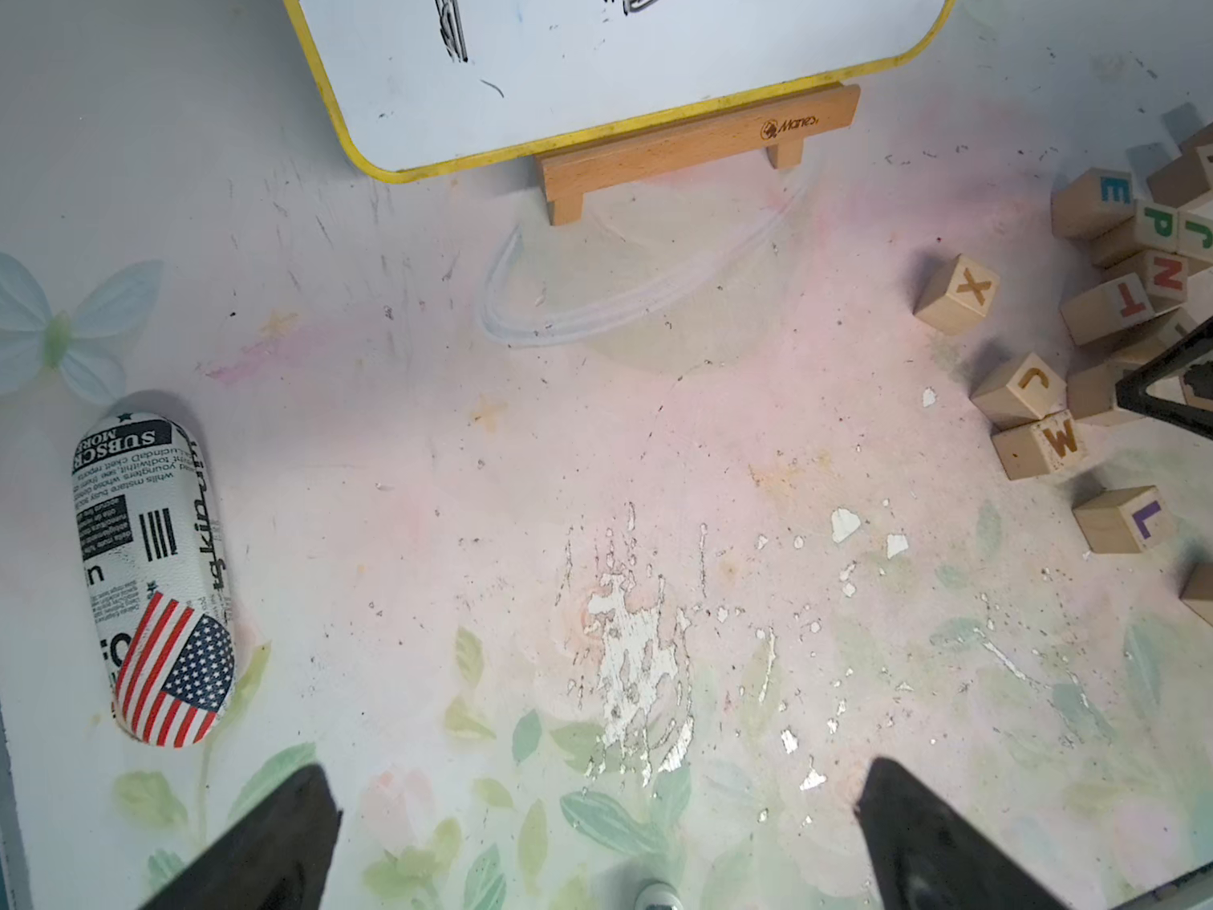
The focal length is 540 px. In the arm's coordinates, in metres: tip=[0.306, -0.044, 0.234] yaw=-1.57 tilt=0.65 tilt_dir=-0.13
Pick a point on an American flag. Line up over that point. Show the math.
American flag: pixel (176, 671)
Where the gripper would land: (561, 625)
Gap right in the picture ≈ -0.189 m
Gap up in the picture ≈ -0.014 m
Picture right, in the arm's axes = (cos(yaw), sin(yaw)) = (cos(-1.57), sin(-1.57)) = (0.001, -1.000)
Picture up, in the arm's axes = (-sin(yaw), cos(yaw)) = (1.000, 0.001)
Move = gap right × picture right + gap up × picture up = -0.189 × (0.001, -1.000) + (-0.014) × (1.000, 0.001) = (-0.014, 0.189) m
Target = tip + move = (0.306, -0.044) + (-0.014, 0.189) = (0.292, 0.145) m
Distance to move = √((-0.014)² + 0.189²) = 0.190 m
Lined up to begin with (within 0.02 m)? 0.190 ≥ 0.02, so no
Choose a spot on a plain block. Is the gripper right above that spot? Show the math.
Plain block: pixel (1022, 393)
Where the gripper would land: (561, 625)
Gap right in the picture ≈ 0.276 m
Gap up in the picture ≈ 0.125 m
Picture right, in the arm's axes = (cos(yaw), sin(yaw)) = (cos(-1.57), sin(-1.57)) = (0.001, -1.000)
Picture up, in the arm's axes = (-sin(yaw), cos(yaw)) = (1.000, 0.001)
Move = gap right × picture right + gap up × picture up = 0.276 × (0.001, -1.000) + 0.125 × (1.000, 0.001) = (0.125, -0.276) m
Target = tip + move = (0.306, -0.044) + (0.125, -0.276) = (0.431, -0.320) m
Distance to move = √(0.125² + (-0.276)²) = 0.303 m
Lined up (within 0.02 m)? 0.303 ≥ 0.02, so no
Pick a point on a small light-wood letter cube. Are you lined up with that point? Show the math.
Small light-wood letter cube: pixel (1123, 520)
Where the gripper would land: (561, 625)
Gap right in the picture ≈ 0.332 m
Gap up in the picture ≈ 0.054 m
Picture right, in the arm's axes = (cos(yaw), sin(yaw)) = (cos(-1.57), sin(-1.57)) = (0.001, -1.000)
Picture up, in the arm's axes = (-sin(yaw), cos(yaw)) = (1.000, 0.001)
Move = gap right × picture right + gap up × picture up = 0.332 × (0.001, -1.000) + 0.054 × (1.000, 0.001) = (0.054, -0.332) m
Target = tip + move = (0.306, -0.044) + (0.054, -0.332) = (0.360, -0.376) m
Distance to move = √(0.054² + (-0.332)²) = 0.336 m
Lined up (within 0.02 m)? 0.336 ≥ 0.02, so no
